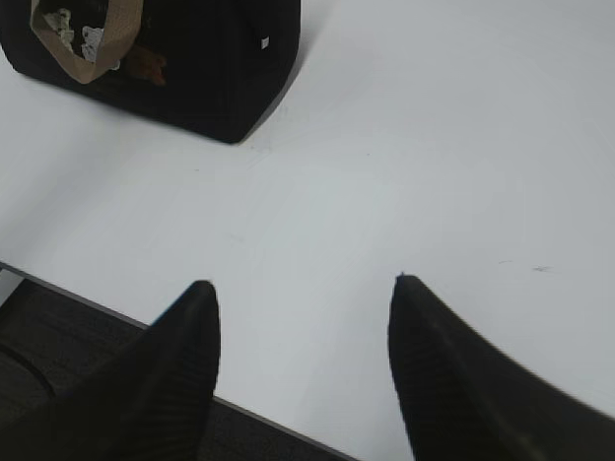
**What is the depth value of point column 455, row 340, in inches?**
3.5 in

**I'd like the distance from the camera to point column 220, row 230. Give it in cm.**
38.3 cm

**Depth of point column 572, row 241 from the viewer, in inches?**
15.1 in

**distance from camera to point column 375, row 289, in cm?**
35.8 cm

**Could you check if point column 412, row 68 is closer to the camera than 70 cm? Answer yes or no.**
Yes

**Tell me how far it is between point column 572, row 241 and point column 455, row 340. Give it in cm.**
34.7 cm

